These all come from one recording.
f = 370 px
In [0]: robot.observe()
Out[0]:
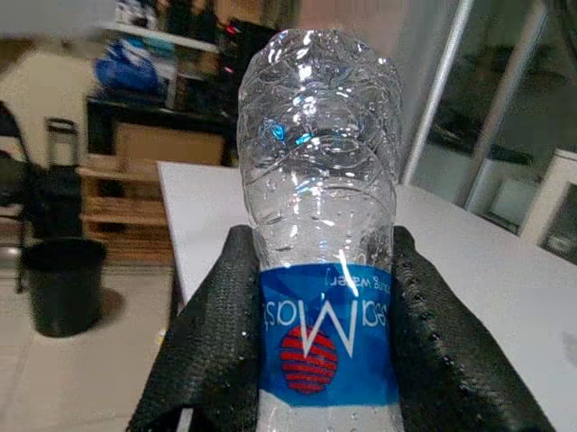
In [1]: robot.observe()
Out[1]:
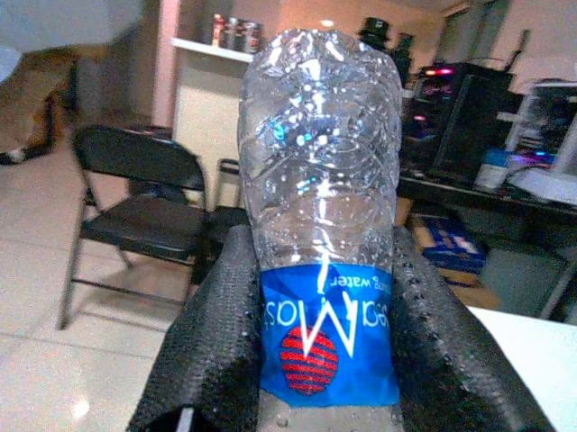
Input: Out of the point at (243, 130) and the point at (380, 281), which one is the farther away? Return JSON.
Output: {"value": "point at (243, 130)"}
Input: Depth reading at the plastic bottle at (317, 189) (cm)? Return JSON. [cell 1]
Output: {"value_cm": 7.9}
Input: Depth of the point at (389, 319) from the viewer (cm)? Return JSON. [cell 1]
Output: {"value_cm": 7.2}
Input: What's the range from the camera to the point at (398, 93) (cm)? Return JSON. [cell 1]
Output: {"value_cm": 9.5}
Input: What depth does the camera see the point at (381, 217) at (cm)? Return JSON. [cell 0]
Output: {"value_cm": 7.8}
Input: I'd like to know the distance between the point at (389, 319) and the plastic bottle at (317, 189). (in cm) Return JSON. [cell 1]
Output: {"value_cm": 3.0}
